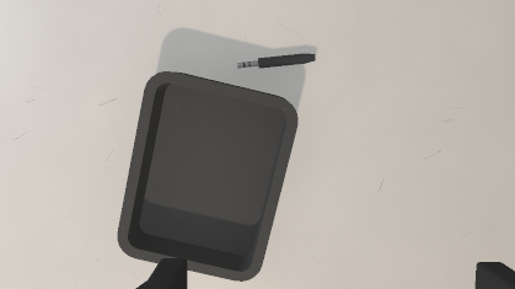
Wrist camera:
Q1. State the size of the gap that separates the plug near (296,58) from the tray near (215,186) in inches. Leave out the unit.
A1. 0.5

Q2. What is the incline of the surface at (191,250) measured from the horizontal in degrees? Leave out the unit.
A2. 89

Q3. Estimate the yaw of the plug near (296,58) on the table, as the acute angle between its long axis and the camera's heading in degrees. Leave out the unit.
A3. 79

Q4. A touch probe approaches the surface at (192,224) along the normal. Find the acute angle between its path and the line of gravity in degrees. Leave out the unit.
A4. 0

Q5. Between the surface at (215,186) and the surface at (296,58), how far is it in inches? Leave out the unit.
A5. 4.0

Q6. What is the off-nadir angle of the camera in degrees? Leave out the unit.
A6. 10

